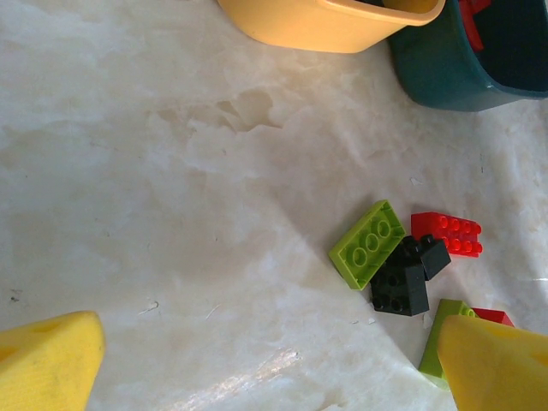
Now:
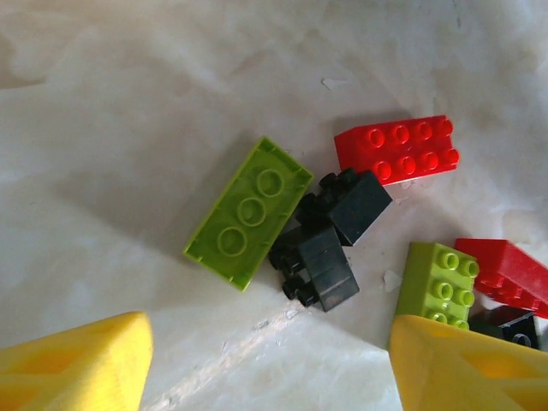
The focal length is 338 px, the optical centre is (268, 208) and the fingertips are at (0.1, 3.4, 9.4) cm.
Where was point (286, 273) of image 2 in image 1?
[377, 292]
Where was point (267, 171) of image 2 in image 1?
[383, 221]
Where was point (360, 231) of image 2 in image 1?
[434, 273]
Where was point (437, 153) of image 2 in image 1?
[472, 243]
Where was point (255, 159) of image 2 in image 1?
[377, 212]
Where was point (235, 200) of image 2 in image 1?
[365, 232]
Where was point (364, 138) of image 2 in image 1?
[437, 219]
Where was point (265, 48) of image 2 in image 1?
[386, 149]
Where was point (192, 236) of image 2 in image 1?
[342, 245]
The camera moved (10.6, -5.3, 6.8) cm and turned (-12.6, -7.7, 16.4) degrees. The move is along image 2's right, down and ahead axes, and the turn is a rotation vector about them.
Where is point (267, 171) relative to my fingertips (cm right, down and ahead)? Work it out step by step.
Same point in image 1: (383, 221)
Lens distortion: small
With the camera's turn undone = (383, 221) rotated by (12.6, 7.7, -16.4) degrees = (428, 102)
Parallax in x = 428 - 267 = 161 px
Pixels from centre = 428 - 268 = 160 px
Depth = (focal length * move right - pixels from centre * move ahead) / parallax = (338 * 10.6 - 160 * 6.8) / 161 = (3582.8 - 1088) / 161 = 2494.8 / 161 = 15.5 cm
Right of the camera = (x - centre x) * depth / focal length = (267 - 268) * 15.5 / 338 = 0.0 cm
Down from the camera = (y - centre y) * depth / focal length = (171 - 208) * 15.5 / 338 = -1.7 cm
From the fingertips = (right, down, depth) - fingertips = (0.0, -1.7, 15.5) - (0.1, 3.4, 9.4) = (-0.1, -5.1, 6.1) cm
Would the fingertips close on that exact spot? no
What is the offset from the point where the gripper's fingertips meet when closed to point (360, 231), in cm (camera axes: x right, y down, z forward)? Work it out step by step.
Same point in image 1: (434, 273)
Lens distortion: small
With the camera's turn undone = (434, 273) rotated by (12.6, 7.7, -16.4) degrees = (496, 141)
Parallax in x = 496 - 360 = 136 px
Pixels from centre = 496 - 268 = 228 px
Depth = (focal length * move right - pixels from centre * move ahead) / parallax = (338 * 10.6 - 228 * 6.8) / 136 = (3582.8 - 1550.4) / 136 = 2032.4 / 136 = 14.9 cm
Right of the camera = (x - centre x) * depth / focal length = (360 - 268) * 14.9 / 338 = 4.1 cm
Down from the camera = (y - centre y) * depth / focal length = (231 - 208) * 14.9 / 338 = 1.0 cm
From the fingertips = (right, down, depth) - fingertips = (4.1, 1.0, 14.9) - (0.1, 3.4, 9.4) = (4.0, -2.4, 5.5) cm
Would the fingertips close on that exact spot? no
